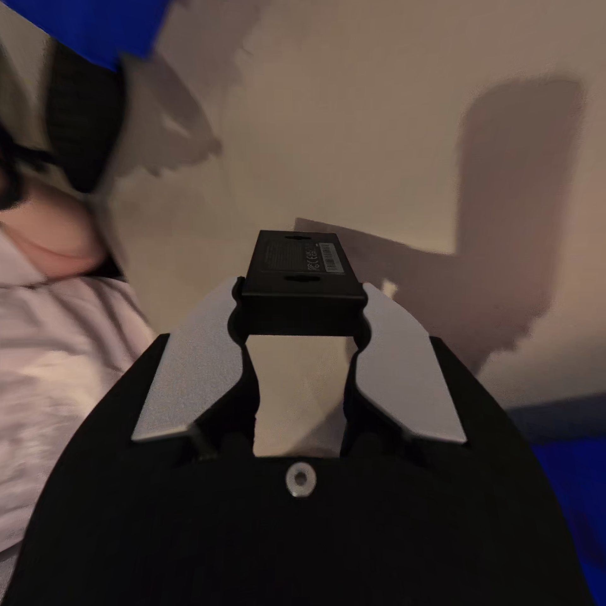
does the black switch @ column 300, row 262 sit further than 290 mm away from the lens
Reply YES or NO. NO
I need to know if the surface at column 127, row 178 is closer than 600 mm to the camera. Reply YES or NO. YES
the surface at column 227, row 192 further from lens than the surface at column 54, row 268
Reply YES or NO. NO
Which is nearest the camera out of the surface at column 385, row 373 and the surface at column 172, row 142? The surface at column 385, row 373
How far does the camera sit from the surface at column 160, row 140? Approximately 263 mm
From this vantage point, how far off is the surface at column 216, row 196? Approximately 245 mm
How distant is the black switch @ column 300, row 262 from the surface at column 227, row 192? Approximately 149 mm
